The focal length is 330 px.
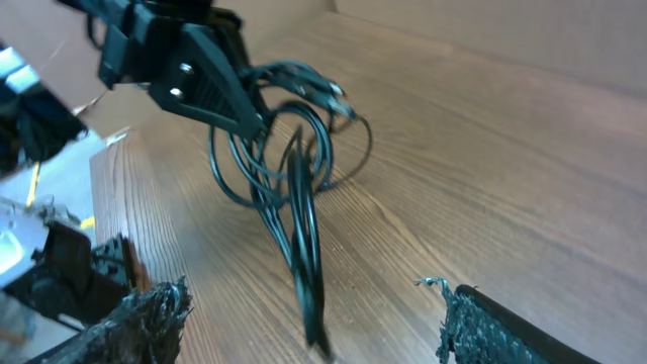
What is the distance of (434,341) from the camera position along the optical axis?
33.8 centimetres

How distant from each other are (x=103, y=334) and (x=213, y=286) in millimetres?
439

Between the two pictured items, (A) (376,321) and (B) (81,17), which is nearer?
(A) (376,321)

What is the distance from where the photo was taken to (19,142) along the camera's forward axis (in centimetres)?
286.2

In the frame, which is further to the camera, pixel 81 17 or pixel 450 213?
pixel 81 17

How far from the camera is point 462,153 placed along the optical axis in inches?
19.12

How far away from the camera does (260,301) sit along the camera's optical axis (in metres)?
0.43

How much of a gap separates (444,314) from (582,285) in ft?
0.46

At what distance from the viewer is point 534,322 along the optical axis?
1.055 ft

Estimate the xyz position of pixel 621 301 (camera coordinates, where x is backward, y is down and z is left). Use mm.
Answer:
(-311, 116, -287)

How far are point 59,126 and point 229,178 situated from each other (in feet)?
10.00

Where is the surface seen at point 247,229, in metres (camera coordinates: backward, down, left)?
(-0.520, 0.077, 0.116)

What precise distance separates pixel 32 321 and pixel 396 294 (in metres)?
2.02

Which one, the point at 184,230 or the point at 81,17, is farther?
the point at 81,17

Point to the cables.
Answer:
(302, 218)

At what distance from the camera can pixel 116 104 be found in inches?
32.84

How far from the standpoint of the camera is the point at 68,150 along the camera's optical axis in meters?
2.88

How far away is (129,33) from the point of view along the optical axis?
7.71 inches
